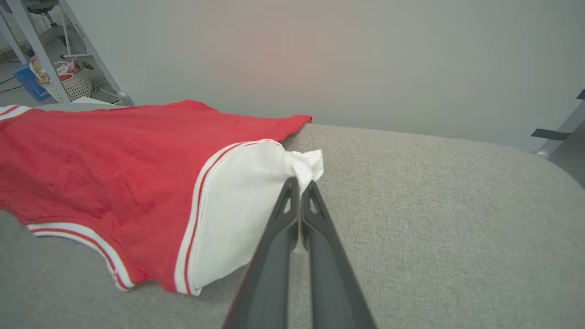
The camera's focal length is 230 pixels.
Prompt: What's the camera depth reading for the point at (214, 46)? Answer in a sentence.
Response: That's 0.519 m.

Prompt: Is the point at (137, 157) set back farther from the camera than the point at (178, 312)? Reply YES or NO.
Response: YES.

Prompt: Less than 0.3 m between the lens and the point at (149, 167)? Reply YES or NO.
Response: YES.

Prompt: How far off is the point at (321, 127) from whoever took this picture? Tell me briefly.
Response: Somewhere near 0.358 m.

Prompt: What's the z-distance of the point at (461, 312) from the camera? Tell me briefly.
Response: Depth: 0.166 m.

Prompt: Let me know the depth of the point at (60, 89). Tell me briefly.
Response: Maybe 1.006 m.

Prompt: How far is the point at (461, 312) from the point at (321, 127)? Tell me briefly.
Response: Close to 0.271 m.

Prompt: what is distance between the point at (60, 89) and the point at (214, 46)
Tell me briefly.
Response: About 1.028 m, straight-line.

